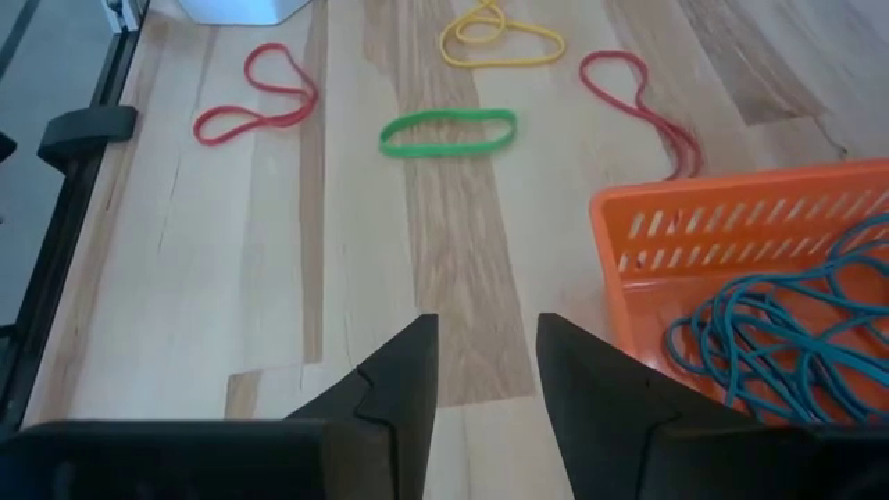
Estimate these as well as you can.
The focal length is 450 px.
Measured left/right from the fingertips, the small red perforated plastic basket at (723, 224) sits 9.2 centimeters to the right.
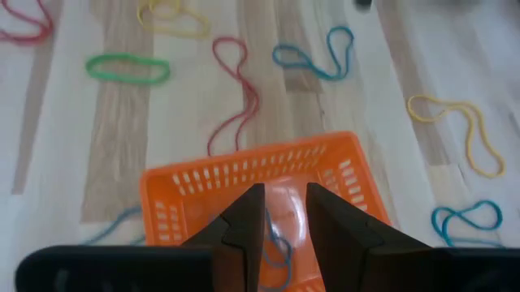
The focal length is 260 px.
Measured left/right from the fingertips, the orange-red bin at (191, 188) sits 6.5 centimeters to the left.
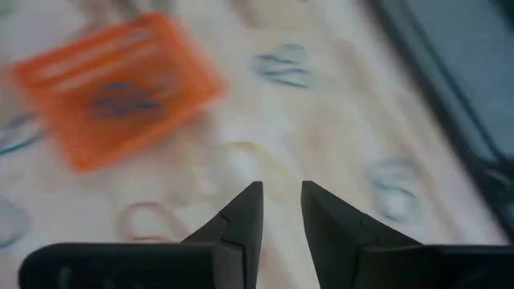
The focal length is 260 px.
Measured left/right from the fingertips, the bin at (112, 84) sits 17.6 centimeters to the left.
